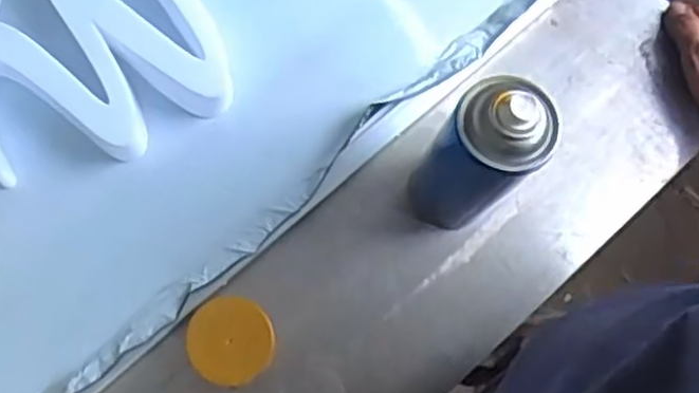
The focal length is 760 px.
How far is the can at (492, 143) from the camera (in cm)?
52.6
